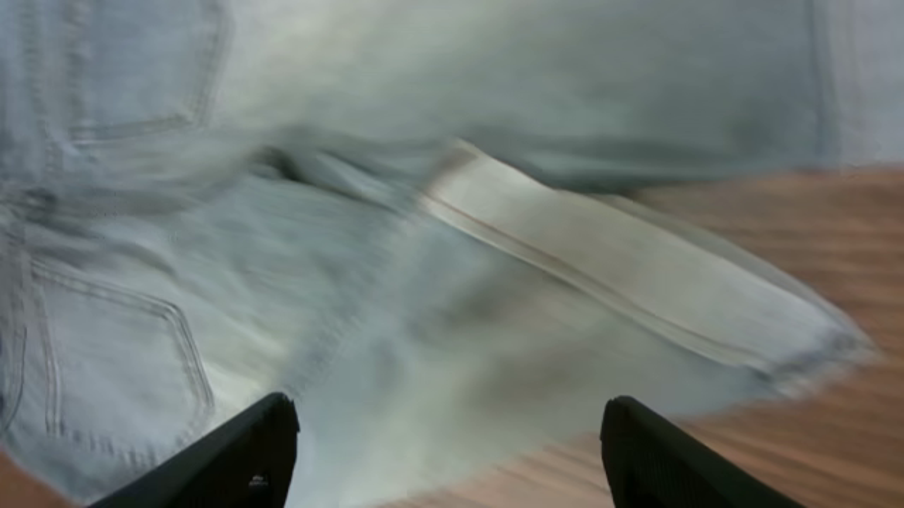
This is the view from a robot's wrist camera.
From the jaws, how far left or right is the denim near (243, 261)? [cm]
left 12.3 cm
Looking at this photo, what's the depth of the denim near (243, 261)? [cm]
27.3 cm
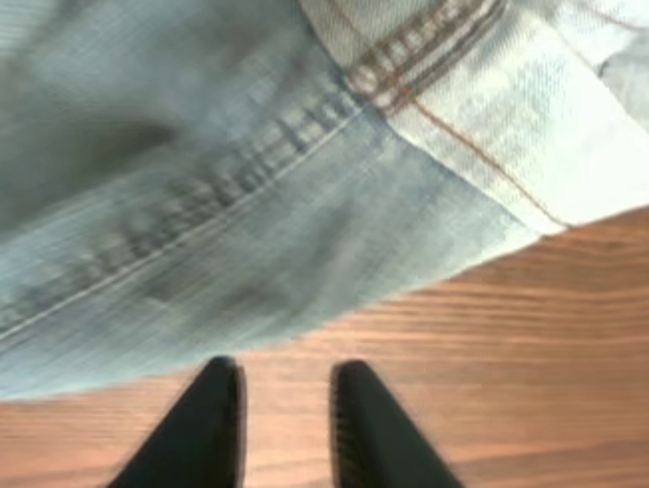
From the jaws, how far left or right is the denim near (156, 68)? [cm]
left 3.3 cm
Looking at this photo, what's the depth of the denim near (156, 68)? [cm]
16.2 cm
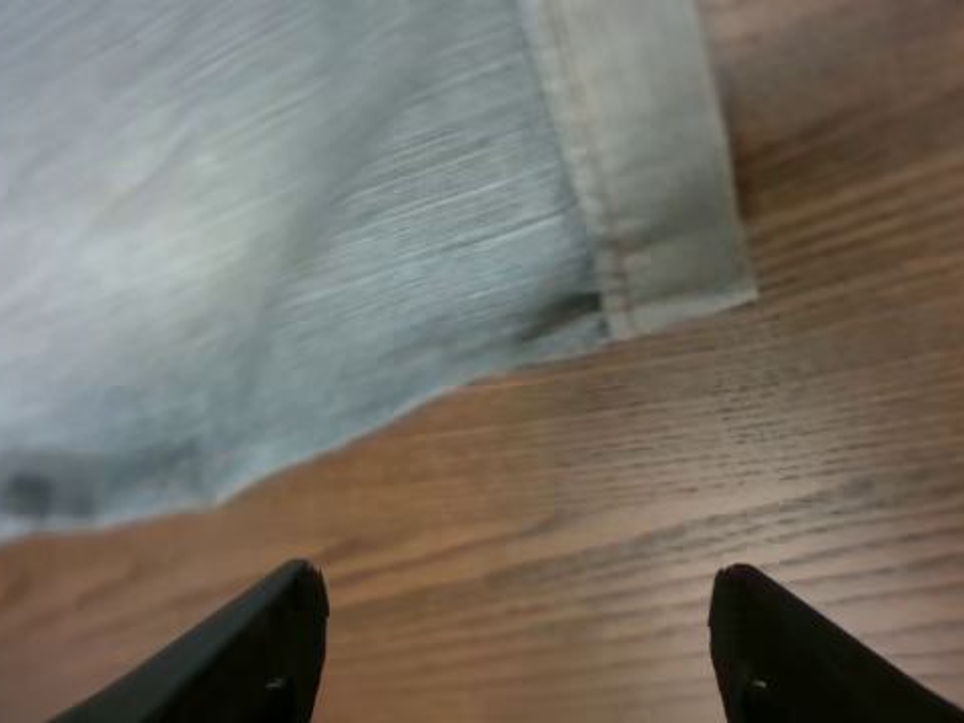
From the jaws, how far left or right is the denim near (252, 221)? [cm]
left 7.8 cm
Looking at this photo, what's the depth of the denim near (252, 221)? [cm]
19.0 cm
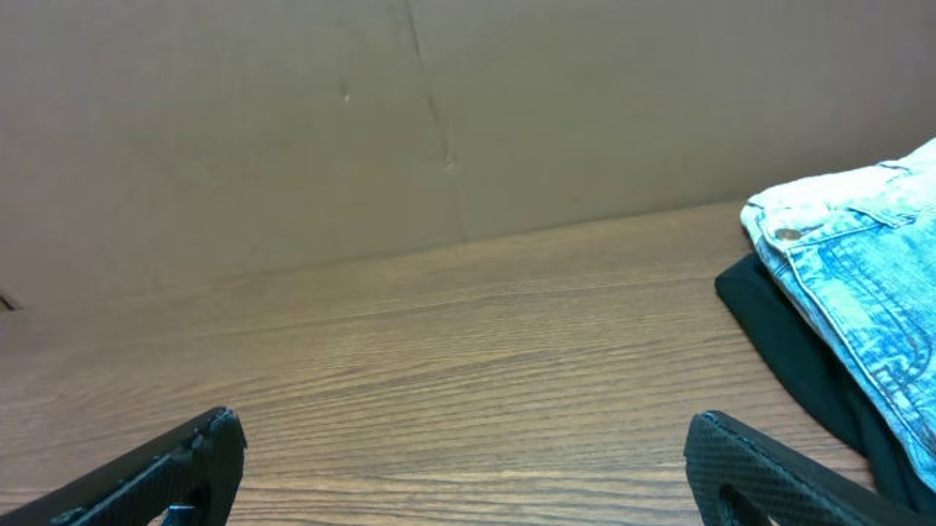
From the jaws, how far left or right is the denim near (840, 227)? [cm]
right 27.3 cm
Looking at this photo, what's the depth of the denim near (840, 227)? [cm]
34.2 cm
